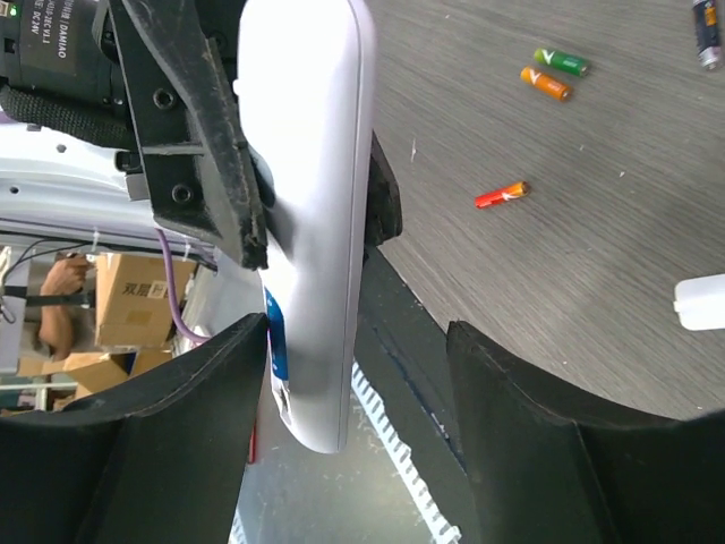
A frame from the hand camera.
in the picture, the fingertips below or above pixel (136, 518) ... above
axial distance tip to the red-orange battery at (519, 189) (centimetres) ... 16.8
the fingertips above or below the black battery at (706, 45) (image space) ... below
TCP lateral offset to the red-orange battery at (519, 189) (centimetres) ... 11.4 right
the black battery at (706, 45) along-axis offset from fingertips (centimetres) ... 16.3
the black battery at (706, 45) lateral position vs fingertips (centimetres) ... 18.6 right
